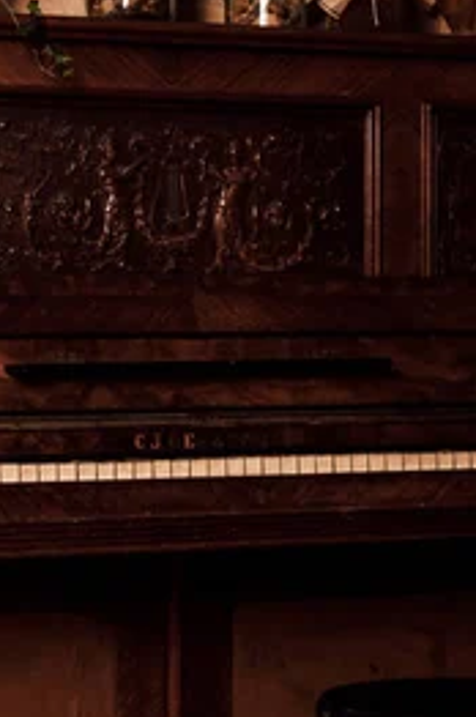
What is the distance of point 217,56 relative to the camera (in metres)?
4.24

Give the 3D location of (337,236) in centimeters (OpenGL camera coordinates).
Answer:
(18, 21, -436)

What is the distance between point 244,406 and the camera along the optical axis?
13.1 ft

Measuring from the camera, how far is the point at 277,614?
422cm

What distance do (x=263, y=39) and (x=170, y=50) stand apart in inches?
6.5

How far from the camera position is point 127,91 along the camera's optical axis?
4155 mm

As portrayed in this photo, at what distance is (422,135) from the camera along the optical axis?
14.4ft

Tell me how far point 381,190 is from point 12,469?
41.7 inches

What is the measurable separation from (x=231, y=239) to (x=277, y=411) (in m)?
0.40

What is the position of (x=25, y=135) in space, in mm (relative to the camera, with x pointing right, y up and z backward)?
(-354, 373, -4123)

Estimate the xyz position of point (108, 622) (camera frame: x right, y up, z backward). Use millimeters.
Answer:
(-216, -440, -4111)

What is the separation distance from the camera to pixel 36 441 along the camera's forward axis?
3.68m

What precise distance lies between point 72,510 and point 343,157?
1019 mm

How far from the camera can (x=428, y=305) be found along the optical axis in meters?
4.21

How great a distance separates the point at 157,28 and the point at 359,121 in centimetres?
44

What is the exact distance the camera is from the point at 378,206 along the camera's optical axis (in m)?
4.38

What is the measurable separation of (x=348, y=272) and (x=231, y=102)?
372 millimetres

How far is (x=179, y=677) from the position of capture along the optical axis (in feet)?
13.6
